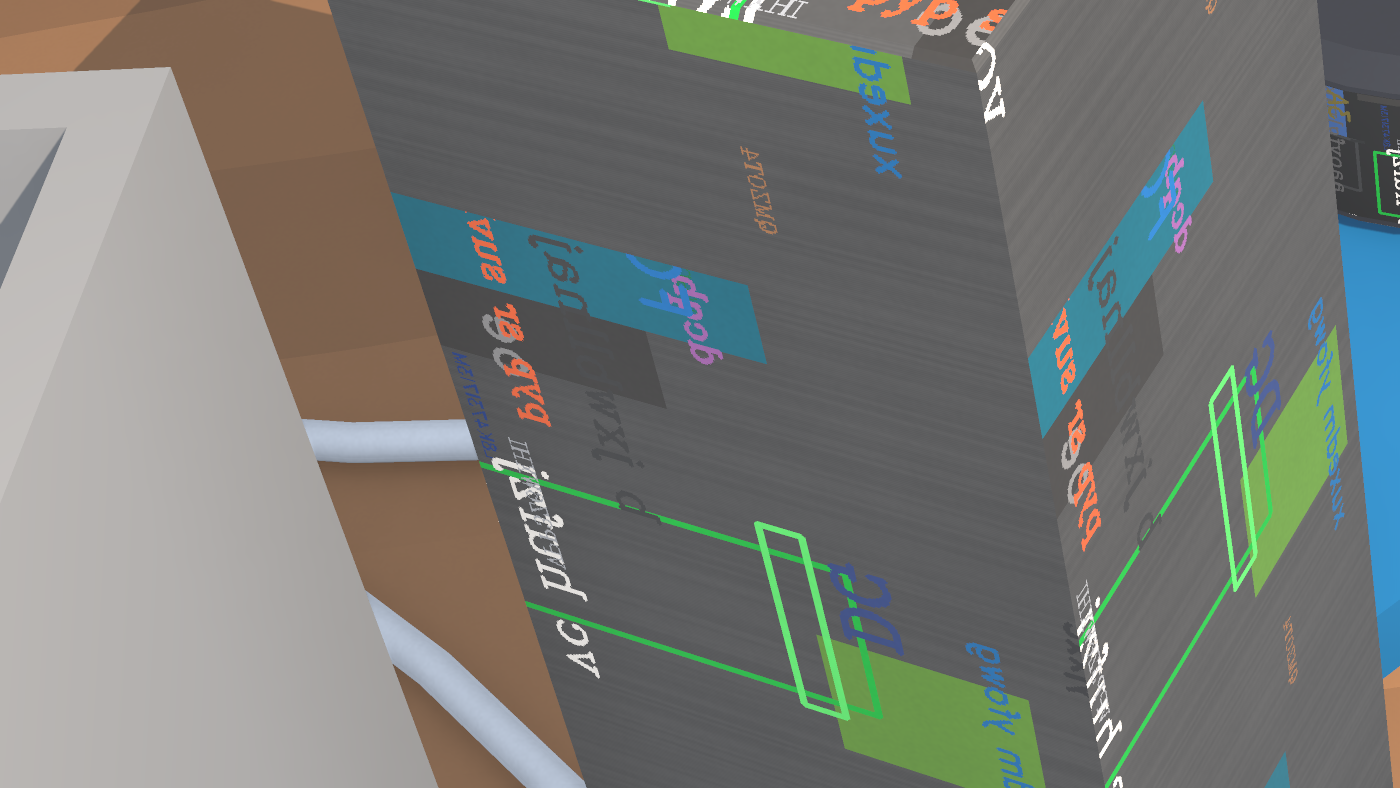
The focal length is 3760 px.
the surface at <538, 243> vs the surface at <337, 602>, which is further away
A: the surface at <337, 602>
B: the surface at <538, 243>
A
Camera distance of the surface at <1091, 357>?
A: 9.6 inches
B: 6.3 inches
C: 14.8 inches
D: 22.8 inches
C
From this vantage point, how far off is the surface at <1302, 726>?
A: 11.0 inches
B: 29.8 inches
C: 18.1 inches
C
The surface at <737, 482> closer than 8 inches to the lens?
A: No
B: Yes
A
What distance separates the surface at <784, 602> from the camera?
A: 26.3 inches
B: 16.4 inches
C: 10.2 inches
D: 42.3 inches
B
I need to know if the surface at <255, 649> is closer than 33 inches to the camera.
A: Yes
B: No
A
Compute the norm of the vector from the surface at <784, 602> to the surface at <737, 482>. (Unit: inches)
0.7 inches
